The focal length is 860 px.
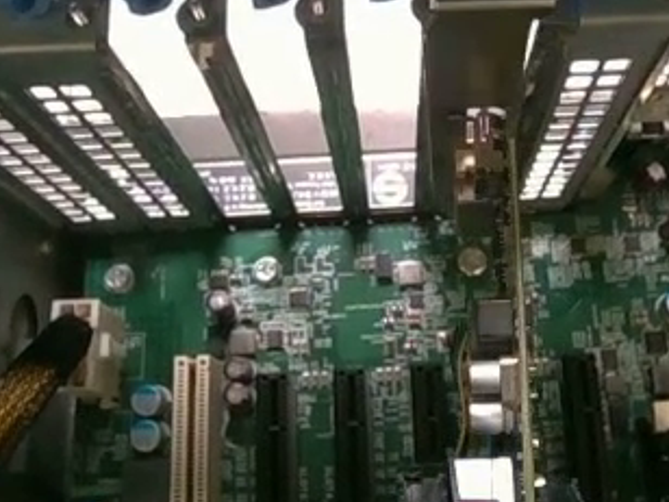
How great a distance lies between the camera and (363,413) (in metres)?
0.23

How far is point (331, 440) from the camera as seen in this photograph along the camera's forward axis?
233 millimetres

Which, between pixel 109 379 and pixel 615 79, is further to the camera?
pixel 109 379

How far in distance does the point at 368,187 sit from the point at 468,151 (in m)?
0.06

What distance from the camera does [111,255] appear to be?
251mm

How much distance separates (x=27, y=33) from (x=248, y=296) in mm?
113

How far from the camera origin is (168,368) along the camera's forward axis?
241 mm

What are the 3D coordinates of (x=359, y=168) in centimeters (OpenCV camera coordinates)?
(0.6, -2.1, 21.0)

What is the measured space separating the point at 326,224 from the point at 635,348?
0.09 m

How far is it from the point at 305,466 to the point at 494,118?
0.353ft

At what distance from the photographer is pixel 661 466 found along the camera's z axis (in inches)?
8.73

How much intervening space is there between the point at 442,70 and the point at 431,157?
44 millimetres

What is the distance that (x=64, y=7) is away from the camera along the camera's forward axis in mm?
147

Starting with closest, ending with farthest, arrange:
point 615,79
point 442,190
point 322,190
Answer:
1. point 615,79
2. point 442,190
3. point 322,190

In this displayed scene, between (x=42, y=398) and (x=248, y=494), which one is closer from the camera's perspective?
(x=42, y=398)

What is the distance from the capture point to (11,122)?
175mm

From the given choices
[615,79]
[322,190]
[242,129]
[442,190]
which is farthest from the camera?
[322,190]

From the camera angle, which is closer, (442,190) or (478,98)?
(478,98)

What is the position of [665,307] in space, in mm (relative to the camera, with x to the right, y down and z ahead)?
(92, 16, 231)

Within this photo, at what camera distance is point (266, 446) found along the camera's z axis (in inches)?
9.13

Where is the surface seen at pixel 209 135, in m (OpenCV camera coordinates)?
(-0.027, -0.026, 0.191)

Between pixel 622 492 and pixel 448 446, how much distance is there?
0.05 meters

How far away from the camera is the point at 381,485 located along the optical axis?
22.8 cm
